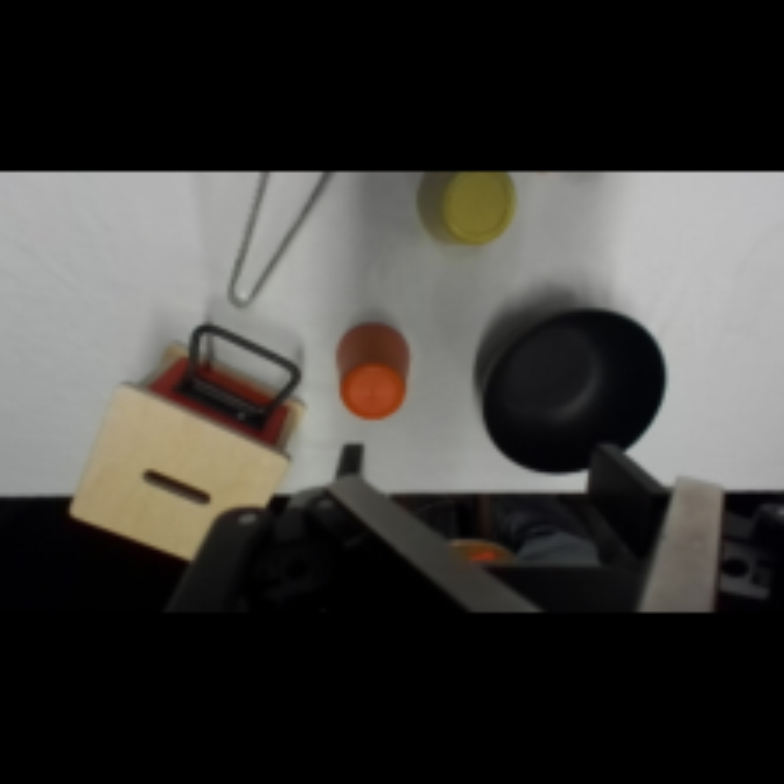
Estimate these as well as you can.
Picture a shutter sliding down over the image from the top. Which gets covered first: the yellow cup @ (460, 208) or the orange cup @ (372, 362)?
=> The yellow cup
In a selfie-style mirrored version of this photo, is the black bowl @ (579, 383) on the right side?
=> No
